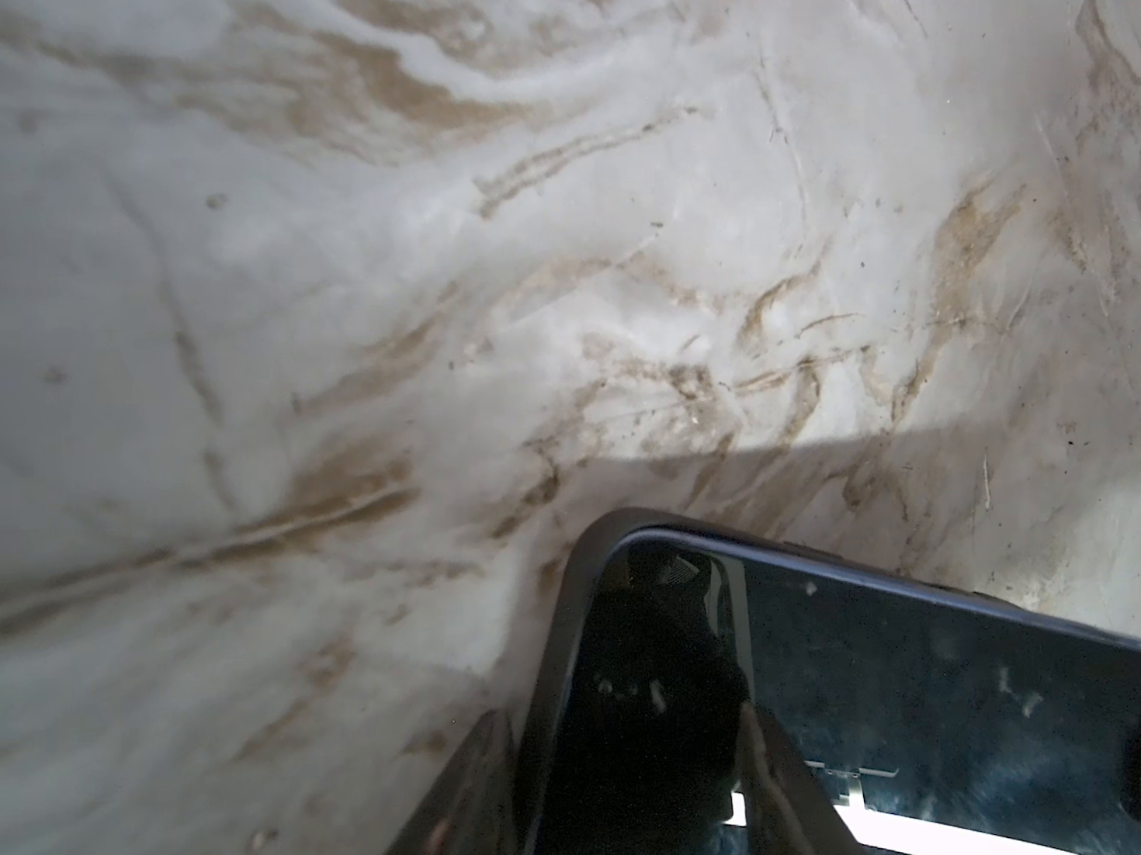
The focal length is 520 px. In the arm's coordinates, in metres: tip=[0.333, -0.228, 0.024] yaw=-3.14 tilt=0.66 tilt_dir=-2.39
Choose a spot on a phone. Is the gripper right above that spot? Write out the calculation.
Phone: pixel (965, 711)
Going straight down, the gripper lands at: (627, 751)
Gap right in the picture ≈ 0.065 m
Gap up in the picture ≈ 0.001 m
Picture right, in the arm's axes = (cos(yaw), sin(yaw)) = (cos(-3.14), sin(-3.14)) = (-1.000, -0.002)
Picture up, in the arm's axes = (-sin(yaw), cos(yaw)) = (0.002, -1.000)
Move = gap right × picture right + gap up × picture up = 0.065 × (-1.000, -0.002) + 0.001 × (0.002, -1.000) = (-0.065, -0.001) m
Target = tip + move = (0.333, -0.228) + (-0.065, -0.001) = (0.268, -0.229) m
Length of the move = √((-0.065)² + (-0.001)²) = 0.065 m
Lined up (within 0.02 m)? 0.065 ≥ 0.02, so no
